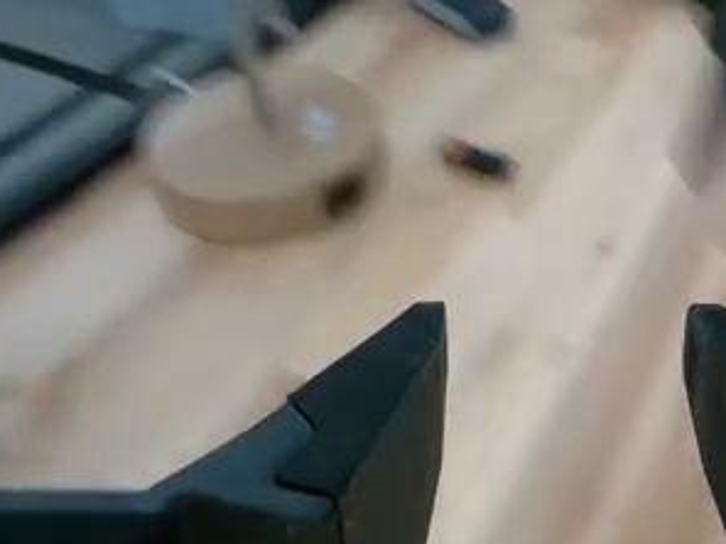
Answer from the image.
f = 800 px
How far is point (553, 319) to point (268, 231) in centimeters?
About 16.6 cm.
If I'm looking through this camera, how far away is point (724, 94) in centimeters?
About 21.6 cm.
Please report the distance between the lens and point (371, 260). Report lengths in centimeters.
About 44.4 cm.
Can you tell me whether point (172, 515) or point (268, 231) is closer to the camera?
Point (172, 515).
